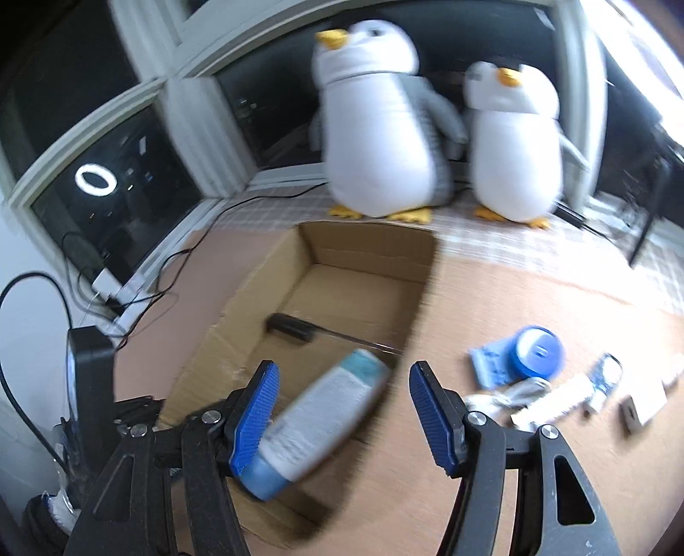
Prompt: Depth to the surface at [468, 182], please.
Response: 35.7 centimeters

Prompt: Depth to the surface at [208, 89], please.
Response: 38.5 centimeters

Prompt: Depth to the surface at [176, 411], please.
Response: 18.8 centimeters

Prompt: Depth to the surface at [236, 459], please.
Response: 6.1 centimeters

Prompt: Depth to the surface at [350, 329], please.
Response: 24.8 centimeters

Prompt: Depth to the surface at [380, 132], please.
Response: 25.8 centimeters

